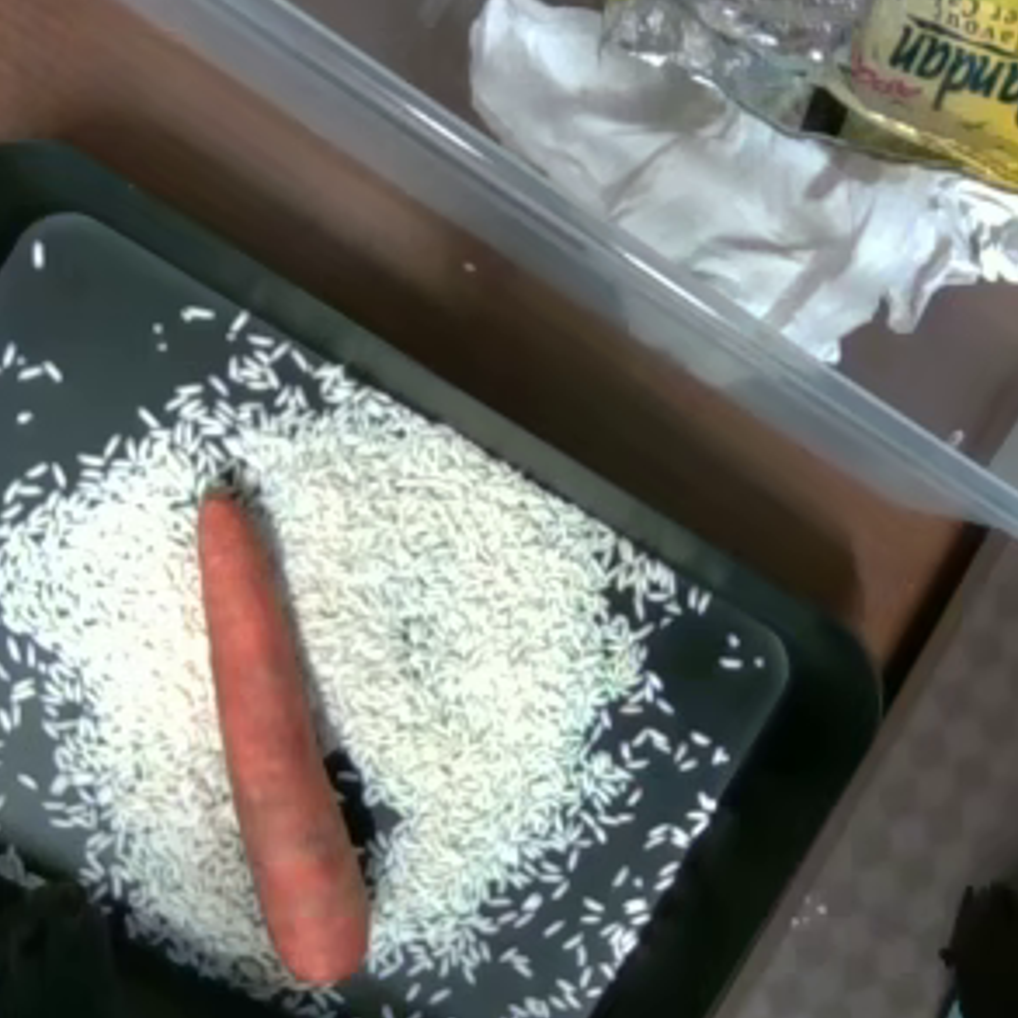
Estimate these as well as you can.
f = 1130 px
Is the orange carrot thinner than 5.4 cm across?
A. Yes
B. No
A
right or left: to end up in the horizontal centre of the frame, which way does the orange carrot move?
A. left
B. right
B
